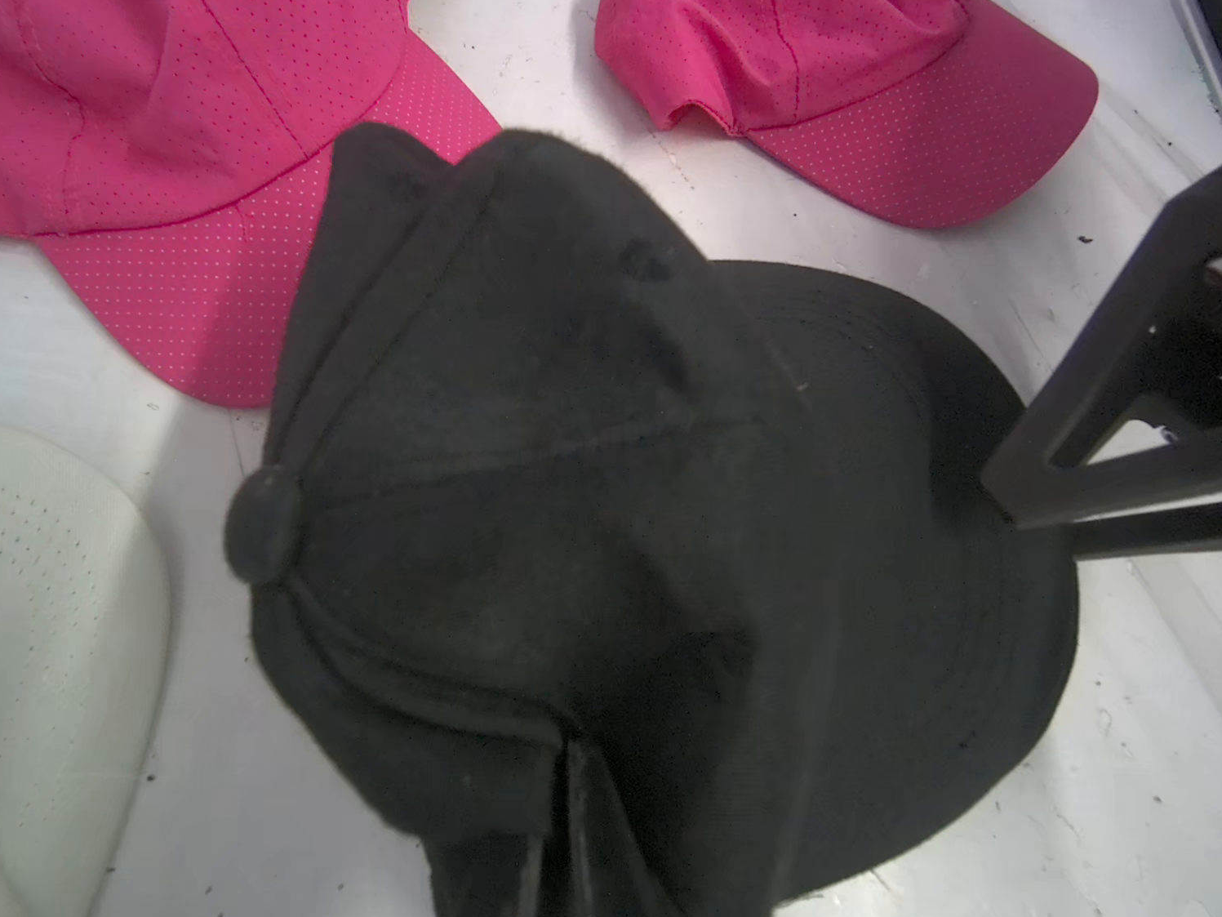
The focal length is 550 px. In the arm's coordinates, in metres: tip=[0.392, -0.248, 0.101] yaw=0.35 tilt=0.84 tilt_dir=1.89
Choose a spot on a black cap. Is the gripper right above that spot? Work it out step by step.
Black cap: pixel (531, 378)
Where the gripper would land: (566, 772)
Error right in the image: about -0.005 m
Error up in the image: about 0.055 m
Image right, in the arm's axes = (cos(yaw), sin(yaw)) = (cos(0.35), sin(0.35)) = (0.939, 0.343)
Image up, in the arm's axes = (-sin(yaw), cos(yaw)) = (-0.343, 0.939)
Move = error right * image right + error up * image up = -0.005 * (0.939, 0.343) + 0.055 * (-0.343, 0.939) = (-0.024, 0.050) m
Goal = tip + move = (0.392, -0.248) + (-0.024, 0.050) = (0.368, -0.198) m
Distance to move = sqrt((-0.024)^2 + 0.050^2) = 0.055 m
Lined up (within 0.02 m)? 0.055 >= 0.02, so no
